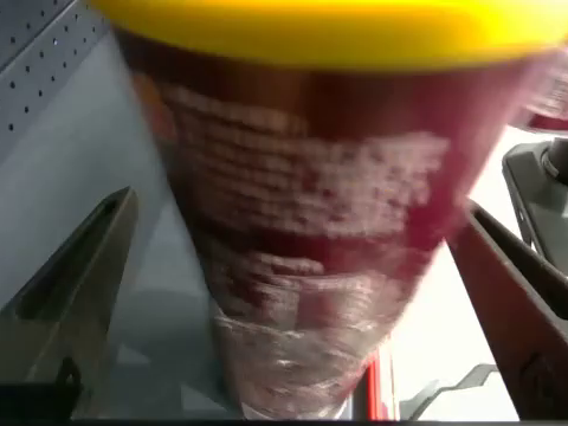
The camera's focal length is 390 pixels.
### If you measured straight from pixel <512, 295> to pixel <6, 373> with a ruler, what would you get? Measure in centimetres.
10.2 centimetres

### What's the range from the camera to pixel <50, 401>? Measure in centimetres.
6.1 centimetres

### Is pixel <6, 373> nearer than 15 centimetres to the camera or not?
yes

